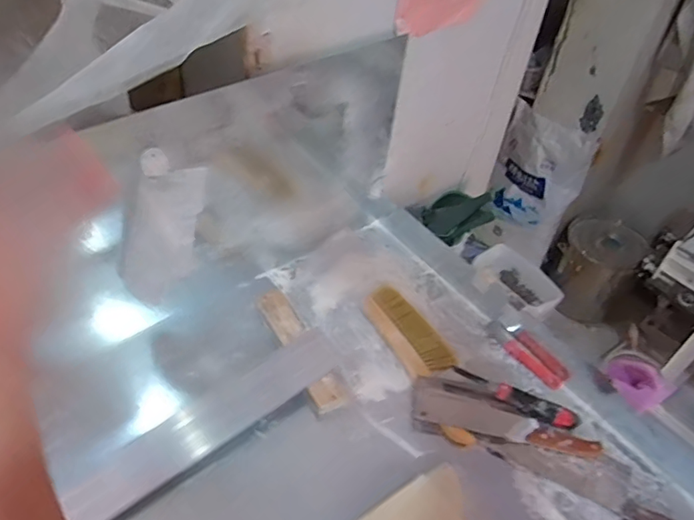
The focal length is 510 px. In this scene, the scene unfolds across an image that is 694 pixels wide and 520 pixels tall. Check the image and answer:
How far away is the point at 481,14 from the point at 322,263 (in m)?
0.657

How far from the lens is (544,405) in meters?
0.922

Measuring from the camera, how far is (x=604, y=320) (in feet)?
7.814

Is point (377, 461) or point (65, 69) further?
point (377, 461)

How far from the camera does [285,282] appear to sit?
111.2 centimetres

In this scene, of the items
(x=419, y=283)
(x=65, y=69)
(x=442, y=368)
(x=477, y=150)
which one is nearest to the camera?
(x=65, y=69)

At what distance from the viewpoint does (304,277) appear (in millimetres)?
1123

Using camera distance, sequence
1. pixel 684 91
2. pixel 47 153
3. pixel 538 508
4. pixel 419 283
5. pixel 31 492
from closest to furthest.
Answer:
1. pixel 31 492
2. pixel 47 153
3. pixel 538 508
4. pixel 419 283
5. pixel 684 91

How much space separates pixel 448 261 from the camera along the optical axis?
1.107 meters

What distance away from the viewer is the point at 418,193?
1.403m

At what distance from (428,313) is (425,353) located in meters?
0.117

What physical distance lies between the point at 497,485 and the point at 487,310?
0.378 metres

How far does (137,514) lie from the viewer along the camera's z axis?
2.398 feet

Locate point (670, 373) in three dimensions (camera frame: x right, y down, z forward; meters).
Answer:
(1.149, 0.405, 1.905)

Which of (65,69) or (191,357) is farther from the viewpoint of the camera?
(191,357)

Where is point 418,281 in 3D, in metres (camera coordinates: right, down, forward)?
(0.158, 0.048, 1.149)

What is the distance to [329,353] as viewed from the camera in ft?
3.195

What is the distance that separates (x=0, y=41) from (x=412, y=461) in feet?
2.713

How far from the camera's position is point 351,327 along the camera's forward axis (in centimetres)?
103.3

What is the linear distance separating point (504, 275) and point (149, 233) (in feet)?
2.340

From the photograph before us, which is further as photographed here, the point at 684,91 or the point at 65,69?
the point at 684,91

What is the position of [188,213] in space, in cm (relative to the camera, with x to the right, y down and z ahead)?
(-25.8, -7.5, 81.0)

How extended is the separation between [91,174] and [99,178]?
0.012 meters
